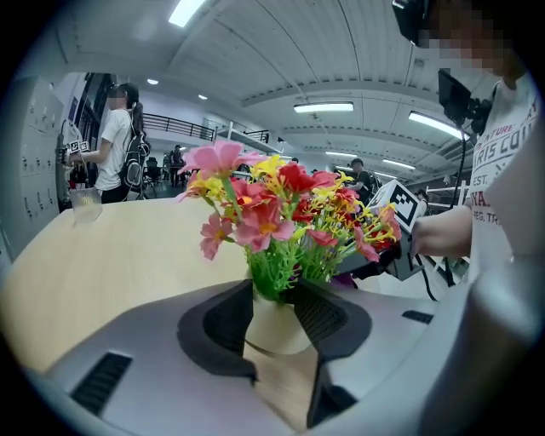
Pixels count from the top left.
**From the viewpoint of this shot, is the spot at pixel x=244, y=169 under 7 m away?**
Yes

